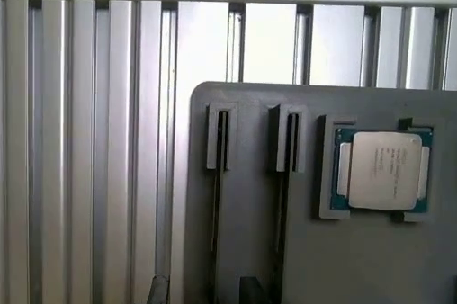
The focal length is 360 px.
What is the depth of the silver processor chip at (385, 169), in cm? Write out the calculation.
True size ≈ 4.1 cm
Endpoints: (385, 132), (385, 209)
Size in pixels = 209 − 132 = 77 px
Distance from the camera = focal length × true size / size in pixels = 360 × 4.1 / 77 = 19.2 cm
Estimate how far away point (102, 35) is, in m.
0.213
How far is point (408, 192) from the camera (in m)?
0.191
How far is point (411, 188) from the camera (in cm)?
19.1
